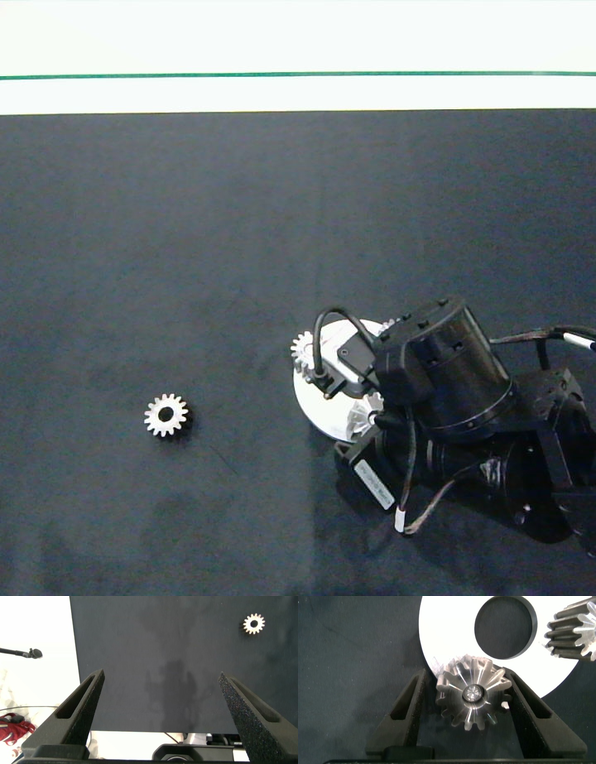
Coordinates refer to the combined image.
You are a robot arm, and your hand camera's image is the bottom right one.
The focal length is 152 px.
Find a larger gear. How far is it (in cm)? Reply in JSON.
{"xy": [472, 696], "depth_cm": 10.0}
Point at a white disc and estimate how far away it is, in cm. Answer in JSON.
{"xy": [447, 634], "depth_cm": 11.7}
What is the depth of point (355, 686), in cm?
13.9
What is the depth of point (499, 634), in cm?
12.7
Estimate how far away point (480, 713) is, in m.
0.100
